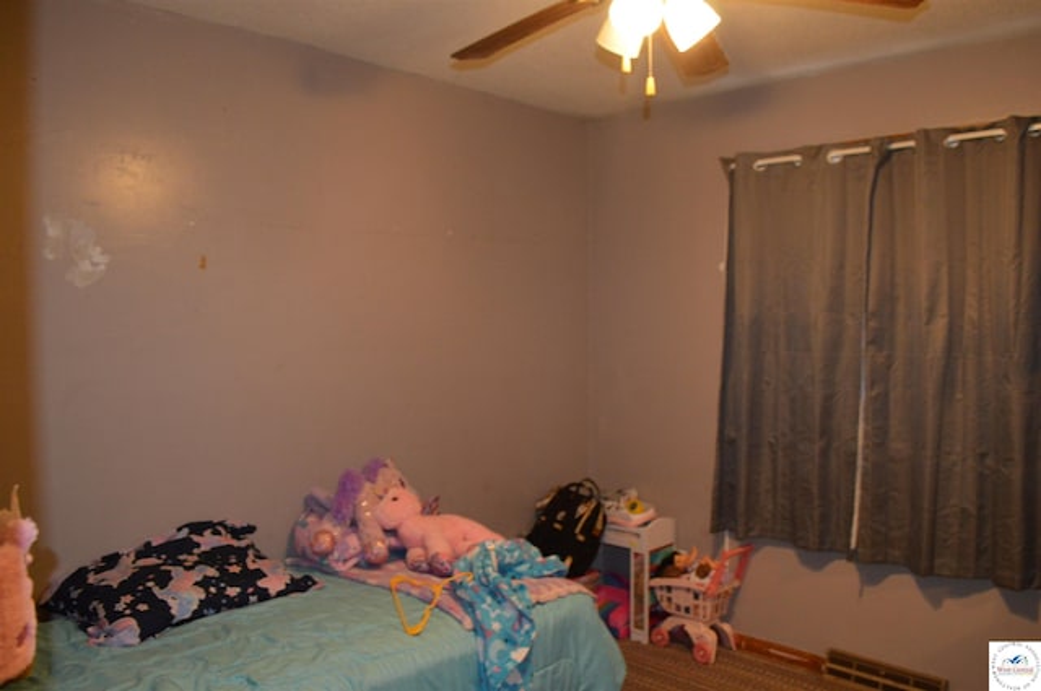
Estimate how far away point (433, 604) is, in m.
2.807
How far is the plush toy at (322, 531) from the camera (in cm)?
317.2
